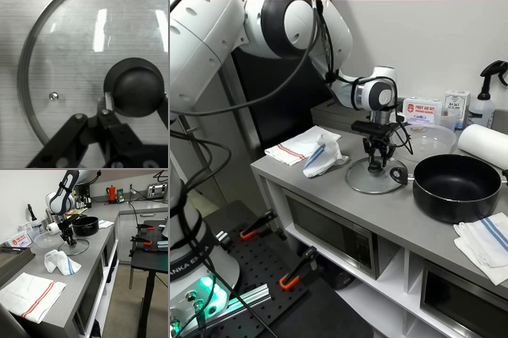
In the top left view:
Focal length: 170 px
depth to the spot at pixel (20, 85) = 214mm
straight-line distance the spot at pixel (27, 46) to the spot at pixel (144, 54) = 137mm
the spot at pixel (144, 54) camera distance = 196mm
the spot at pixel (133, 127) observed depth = 211mm
